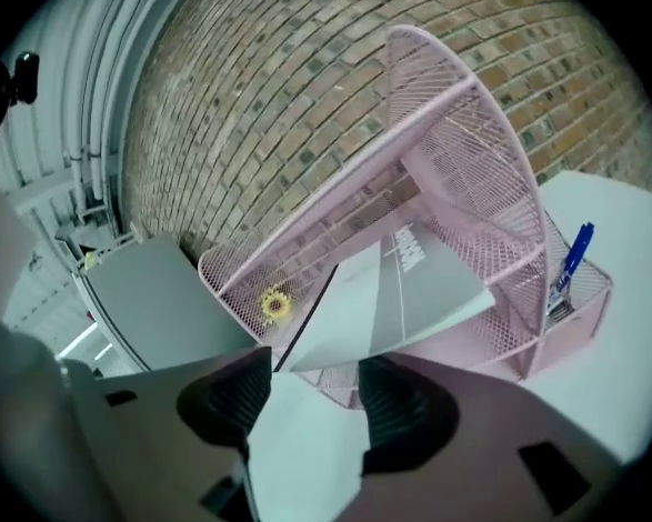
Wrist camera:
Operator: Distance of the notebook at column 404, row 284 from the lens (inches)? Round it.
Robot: 4
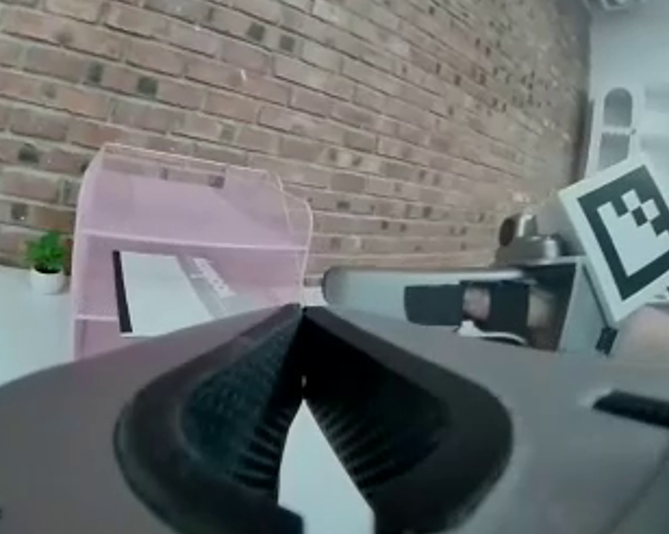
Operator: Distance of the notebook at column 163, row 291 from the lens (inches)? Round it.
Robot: 13
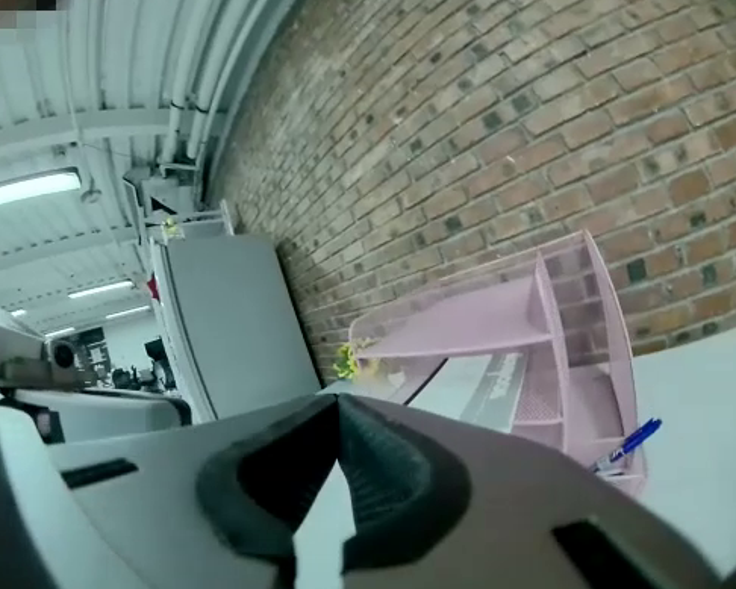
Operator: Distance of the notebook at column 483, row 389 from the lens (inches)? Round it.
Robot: 10
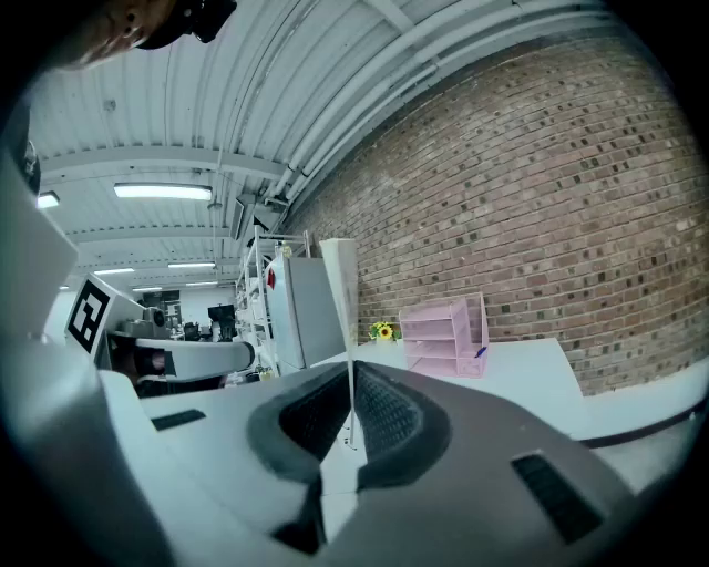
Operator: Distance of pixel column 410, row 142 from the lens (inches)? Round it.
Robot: 37
